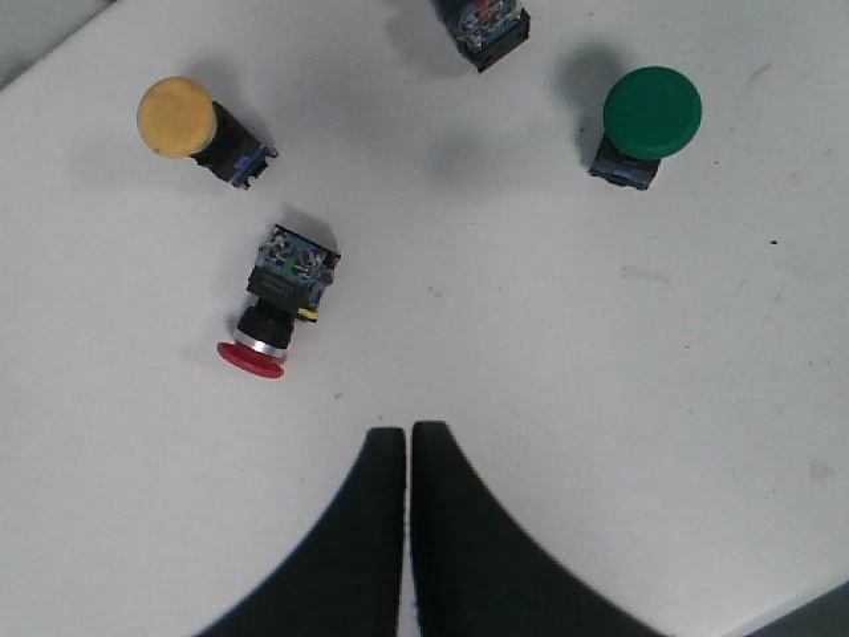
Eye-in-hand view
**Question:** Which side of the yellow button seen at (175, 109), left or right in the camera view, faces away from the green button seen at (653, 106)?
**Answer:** left

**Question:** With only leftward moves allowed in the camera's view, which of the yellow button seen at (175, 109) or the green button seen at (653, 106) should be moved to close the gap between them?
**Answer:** the green button

